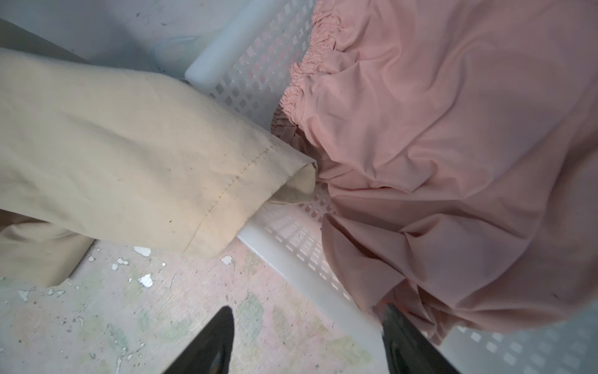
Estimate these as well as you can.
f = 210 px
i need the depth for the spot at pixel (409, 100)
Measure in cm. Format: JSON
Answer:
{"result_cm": 18.8}
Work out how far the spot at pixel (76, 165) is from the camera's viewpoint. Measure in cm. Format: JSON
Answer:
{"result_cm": 14.4}
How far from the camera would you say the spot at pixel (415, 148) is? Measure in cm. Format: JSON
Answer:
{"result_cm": 19.6}
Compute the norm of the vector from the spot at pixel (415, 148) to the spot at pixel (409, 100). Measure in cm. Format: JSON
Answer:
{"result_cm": 4.1}
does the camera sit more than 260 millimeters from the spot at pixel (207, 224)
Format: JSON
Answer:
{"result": false}
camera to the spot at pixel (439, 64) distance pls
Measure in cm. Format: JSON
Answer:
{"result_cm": 17.0}
